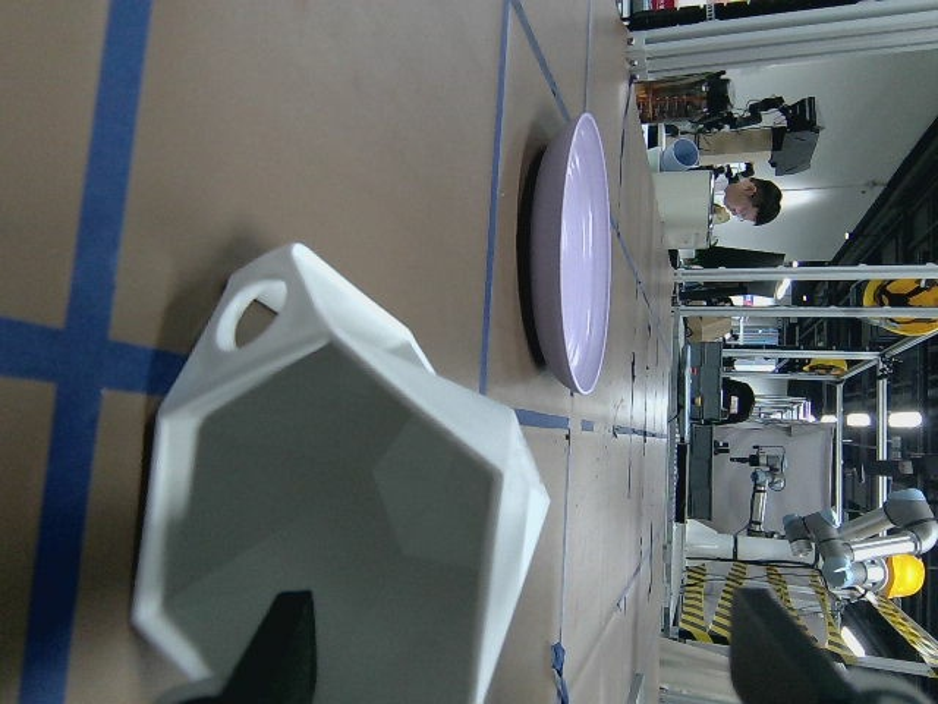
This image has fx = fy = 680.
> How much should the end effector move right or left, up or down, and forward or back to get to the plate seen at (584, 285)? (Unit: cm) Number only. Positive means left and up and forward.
(-8, +7, +41)
